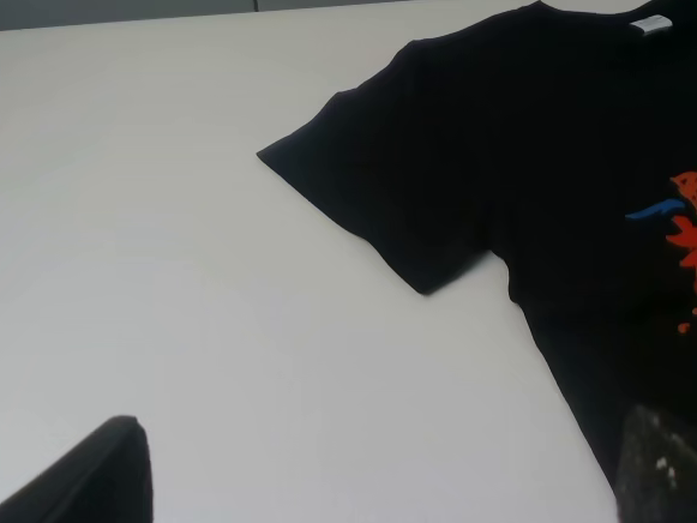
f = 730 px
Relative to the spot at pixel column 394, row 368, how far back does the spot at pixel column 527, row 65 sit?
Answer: The spot at pixel column 527, row 65 is farther by 16.1 centimetres.
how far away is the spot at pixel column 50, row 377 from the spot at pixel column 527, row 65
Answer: It comes to 42.4 centimetres.
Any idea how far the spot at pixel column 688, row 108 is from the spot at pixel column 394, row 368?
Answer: It comes to 30.0 centimetres.
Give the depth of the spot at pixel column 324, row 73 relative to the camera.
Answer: Maybe 61.9 centimetres.
